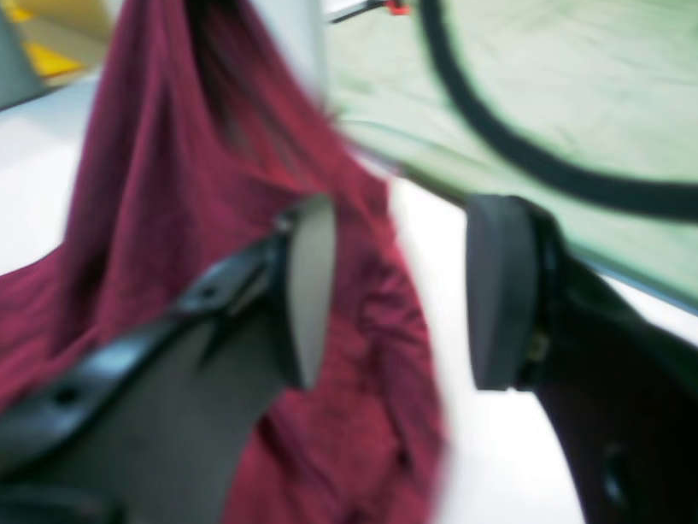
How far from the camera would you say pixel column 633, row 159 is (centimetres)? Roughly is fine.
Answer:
38
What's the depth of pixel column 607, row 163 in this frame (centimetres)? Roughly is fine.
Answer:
38
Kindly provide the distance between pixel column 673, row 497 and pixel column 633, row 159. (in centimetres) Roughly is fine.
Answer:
40
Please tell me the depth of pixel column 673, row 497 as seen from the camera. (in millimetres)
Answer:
57
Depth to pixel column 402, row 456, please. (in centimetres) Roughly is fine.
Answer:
24
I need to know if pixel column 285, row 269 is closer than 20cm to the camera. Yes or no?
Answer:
Yes
